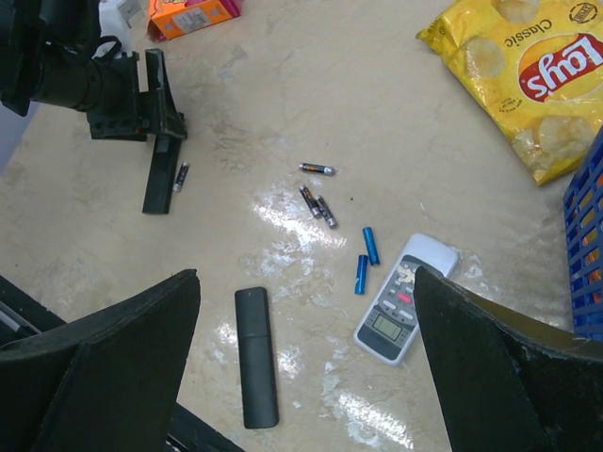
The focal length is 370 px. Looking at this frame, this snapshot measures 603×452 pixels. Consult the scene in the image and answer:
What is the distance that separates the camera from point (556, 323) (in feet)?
1.13

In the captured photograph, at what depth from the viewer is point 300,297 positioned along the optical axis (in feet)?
1.39

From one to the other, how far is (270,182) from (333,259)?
131 mm

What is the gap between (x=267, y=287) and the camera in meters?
0.44

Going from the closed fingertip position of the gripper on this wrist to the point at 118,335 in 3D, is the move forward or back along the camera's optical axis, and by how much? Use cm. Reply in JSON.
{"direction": "back", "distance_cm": 6.4}

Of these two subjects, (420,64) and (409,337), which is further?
(420,64)

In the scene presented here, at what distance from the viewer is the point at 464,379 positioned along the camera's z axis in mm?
101

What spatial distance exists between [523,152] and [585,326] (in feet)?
0.57

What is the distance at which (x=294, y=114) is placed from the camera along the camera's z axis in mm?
489

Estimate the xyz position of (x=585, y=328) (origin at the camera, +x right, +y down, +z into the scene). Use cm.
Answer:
(23.1, 8.1, 30.6)

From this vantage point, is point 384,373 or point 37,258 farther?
point 37,258

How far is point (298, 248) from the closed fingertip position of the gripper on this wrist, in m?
0.29

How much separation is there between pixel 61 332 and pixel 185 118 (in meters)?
0.52

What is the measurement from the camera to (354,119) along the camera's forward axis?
46.1cm

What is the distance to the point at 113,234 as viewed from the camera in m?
0.53

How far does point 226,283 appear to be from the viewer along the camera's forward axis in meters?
0.46

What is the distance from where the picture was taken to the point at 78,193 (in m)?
0.57

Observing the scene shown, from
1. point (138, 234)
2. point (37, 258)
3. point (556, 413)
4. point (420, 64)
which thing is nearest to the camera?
point (556, 413)

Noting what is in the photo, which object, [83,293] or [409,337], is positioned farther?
[83,293]

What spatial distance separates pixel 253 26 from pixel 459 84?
1.028 feet

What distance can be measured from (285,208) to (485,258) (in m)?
0.23

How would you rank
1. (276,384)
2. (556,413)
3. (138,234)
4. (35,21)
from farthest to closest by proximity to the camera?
1. (138,234)
2. (276,384)
3. (35,21)
4. (556,413)

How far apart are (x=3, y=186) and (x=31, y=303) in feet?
0.76

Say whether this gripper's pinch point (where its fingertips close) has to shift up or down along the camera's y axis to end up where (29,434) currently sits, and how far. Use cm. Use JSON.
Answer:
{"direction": "down", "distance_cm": 1.7}

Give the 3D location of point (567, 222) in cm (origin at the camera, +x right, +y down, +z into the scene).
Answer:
(24.8, -0.9, 35.1)

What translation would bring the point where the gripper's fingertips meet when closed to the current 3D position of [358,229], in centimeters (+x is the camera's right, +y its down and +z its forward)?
(5.8, -2.1, 27.5)

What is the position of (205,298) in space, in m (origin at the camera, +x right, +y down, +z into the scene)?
(-0.128, 0.084, 0.460)
